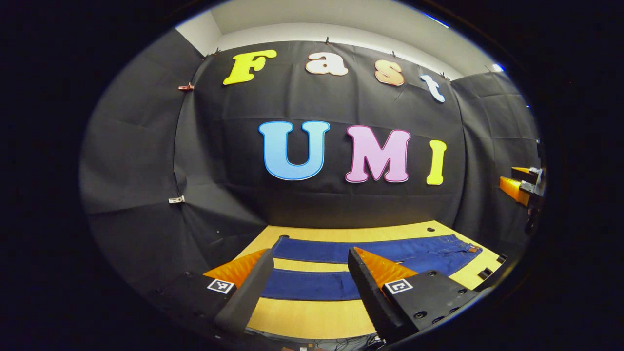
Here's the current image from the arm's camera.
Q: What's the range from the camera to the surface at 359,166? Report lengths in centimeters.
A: Roughly 78.3 centimeters
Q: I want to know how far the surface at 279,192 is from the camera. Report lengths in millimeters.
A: Roughly 811 millimeters
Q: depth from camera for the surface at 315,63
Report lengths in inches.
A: Roughly 28.9 inches
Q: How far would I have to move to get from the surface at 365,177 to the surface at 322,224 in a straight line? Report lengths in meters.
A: Roughly 0.392 meters
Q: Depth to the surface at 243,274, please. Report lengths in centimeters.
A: Roughly 9.1 centimeters
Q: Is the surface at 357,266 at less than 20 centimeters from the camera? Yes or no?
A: Yes
